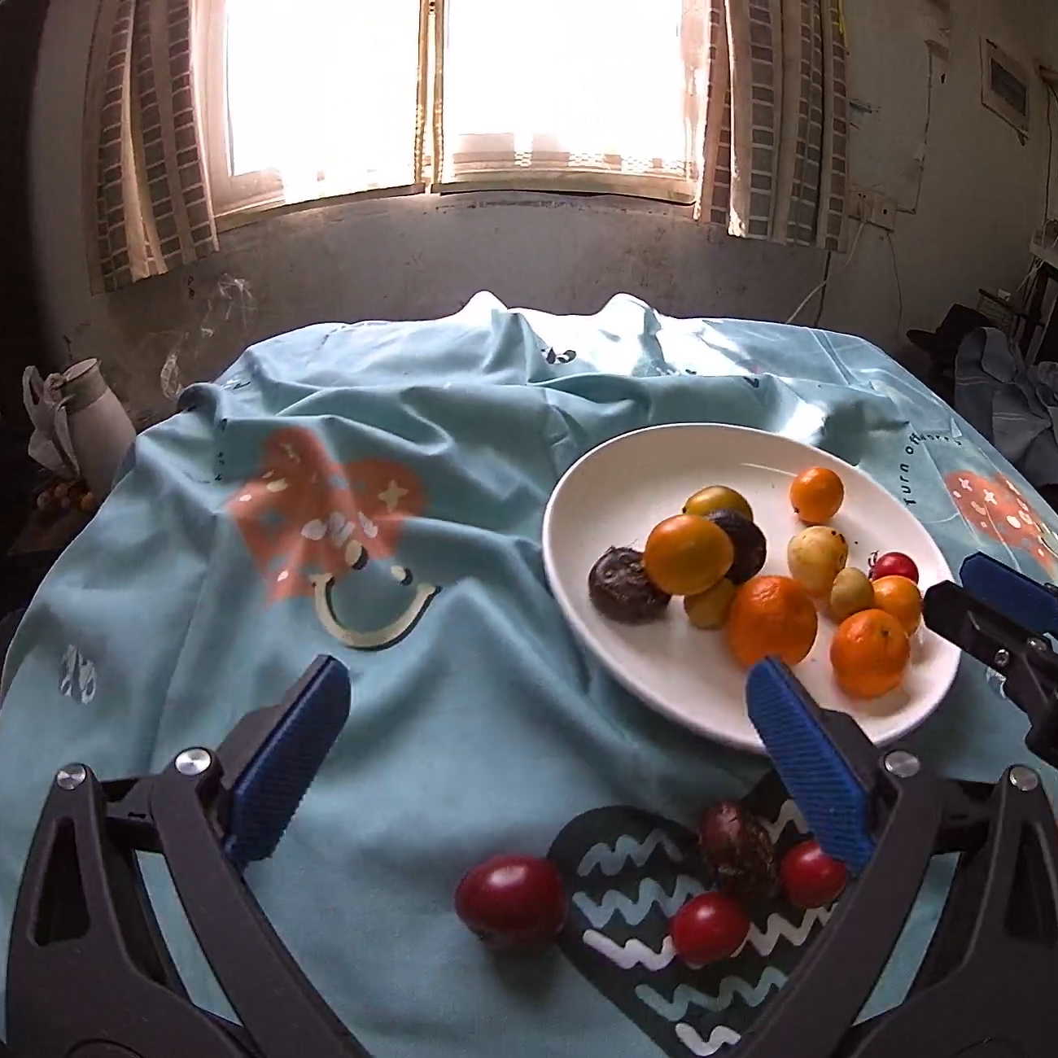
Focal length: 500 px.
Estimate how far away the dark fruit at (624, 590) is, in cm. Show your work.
True size ≈ 3.9 cm
Edges: (602, 556), (645, 621)
Apparent size = sqrt((645 - 602)^2 + (621 - 556)^2) = 78 px
Distance from the camera = focal length * true size / apparent size = 500 * 3.9 / 78 = 25.0 cm
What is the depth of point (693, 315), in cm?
105.2
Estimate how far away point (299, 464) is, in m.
0.29
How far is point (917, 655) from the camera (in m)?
0.22
